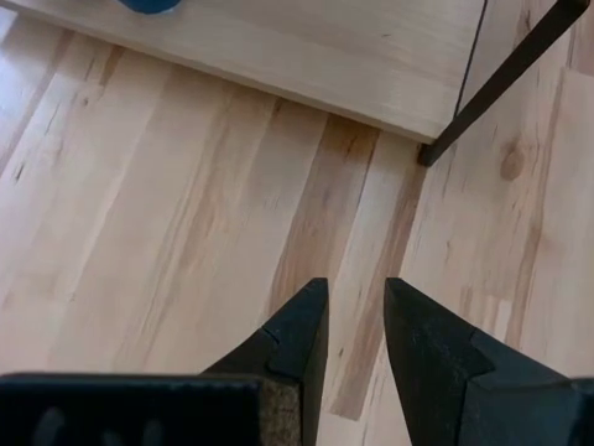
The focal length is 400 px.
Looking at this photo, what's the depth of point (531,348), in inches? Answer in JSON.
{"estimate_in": 11.0}
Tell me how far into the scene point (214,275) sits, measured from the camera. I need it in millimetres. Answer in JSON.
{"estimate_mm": 298}
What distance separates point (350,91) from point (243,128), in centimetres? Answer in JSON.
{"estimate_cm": 9.3}
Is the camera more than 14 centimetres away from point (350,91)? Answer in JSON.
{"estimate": true}
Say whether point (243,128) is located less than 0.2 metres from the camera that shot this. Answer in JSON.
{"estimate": false}
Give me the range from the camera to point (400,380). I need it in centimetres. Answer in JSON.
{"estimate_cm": 8.7}
